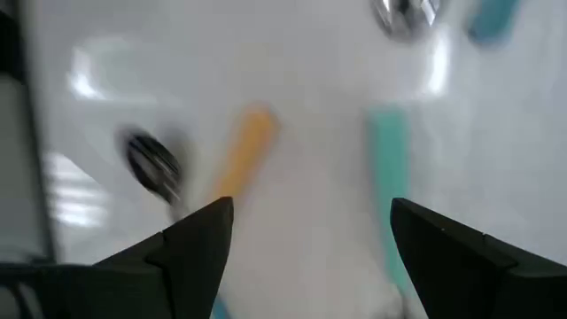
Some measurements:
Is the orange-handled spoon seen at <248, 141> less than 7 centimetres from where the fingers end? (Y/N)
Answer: N
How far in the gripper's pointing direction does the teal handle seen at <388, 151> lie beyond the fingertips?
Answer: 7.2 centimetres or so.
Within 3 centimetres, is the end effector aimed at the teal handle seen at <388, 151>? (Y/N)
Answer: N
